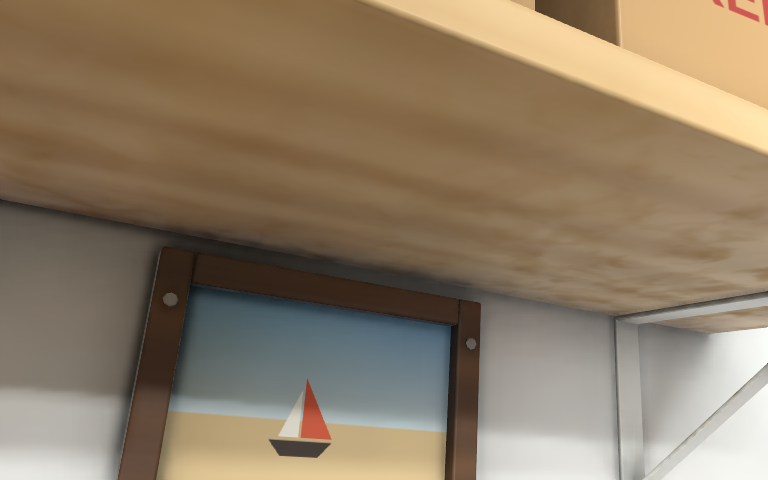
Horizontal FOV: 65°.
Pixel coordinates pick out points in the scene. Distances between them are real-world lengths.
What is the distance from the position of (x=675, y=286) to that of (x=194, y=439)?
11.77 inches

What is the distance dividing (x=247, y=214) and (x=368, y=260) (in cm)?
9.4

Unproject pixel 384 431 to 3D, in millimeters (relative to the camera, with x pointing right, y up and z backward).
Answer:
(0, -117, -369)

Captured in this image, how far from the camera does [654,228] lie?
282mm

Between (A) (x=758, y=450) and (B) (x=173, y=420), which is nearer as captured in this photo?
(B) (x=173, y=420)

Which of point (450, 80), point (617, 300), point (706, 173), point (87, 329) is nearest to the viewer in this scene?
point (450, 80)

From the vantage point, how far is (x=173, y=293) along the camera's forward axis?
324mm

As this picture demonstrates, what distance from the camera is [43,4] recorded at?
0.16 m

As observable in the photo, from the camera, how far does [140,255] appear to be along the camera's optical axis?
1.111 feet

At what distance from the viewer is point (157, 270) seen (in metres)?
0.33

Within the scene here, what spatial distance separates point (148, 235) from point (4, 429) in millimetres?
118

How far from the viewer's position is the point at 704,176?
0.737ft

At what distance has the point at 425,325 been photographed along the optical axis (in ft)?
1.31

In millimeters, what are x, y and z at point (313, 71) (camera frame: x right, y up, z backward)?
(-21, 49, -177)

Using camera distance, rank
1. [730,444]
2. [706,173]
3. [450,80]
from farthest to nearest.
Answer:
[730,444] > [706,173] > [450,80]

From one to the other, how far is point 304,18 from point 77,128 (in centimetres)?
11.9

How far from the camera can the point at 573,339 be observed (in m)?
0.46

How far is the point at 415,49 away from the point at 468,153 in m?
0.07

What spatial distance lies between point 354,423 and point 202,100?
0.754ft

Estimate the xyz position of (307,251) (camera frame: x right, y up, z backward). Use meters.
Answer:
(-0.046, -0.007, -0.366)

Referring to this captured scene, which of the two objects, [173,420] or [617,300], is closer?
[173,420]

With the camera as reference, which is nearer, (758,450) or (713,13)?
(713,13)

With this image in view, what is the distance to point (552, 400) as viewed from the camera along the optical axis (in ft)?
1.43
